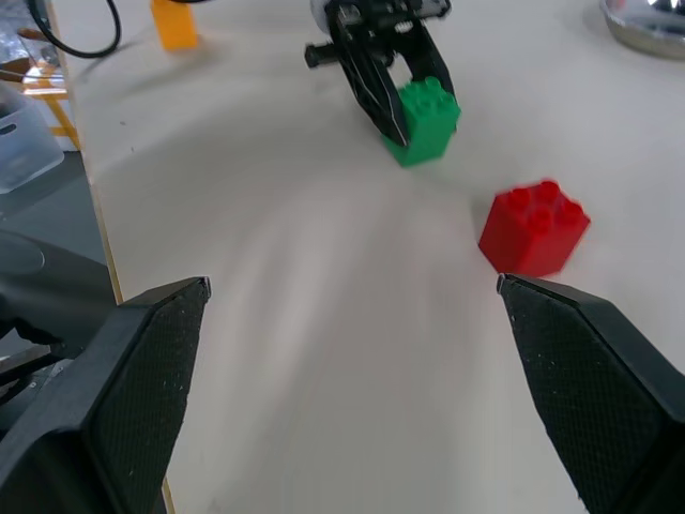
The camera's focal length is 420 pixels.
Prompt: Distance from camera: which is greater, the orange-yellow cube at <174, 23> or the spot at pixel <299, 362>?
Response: orange-yellow cube at <174, 23>

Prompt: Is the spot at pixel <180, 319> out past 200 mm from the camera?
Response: no

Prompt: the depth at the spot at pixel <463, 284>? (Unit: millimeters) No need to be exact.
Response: 211

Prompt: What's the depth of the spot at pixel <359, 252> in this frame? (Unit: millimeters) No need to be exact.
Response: 225

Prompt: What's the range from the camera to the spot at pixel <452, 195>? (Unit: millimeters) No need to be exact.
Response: 254

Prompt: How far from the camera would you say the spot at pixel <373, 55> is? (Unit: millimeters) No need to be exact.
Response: 254

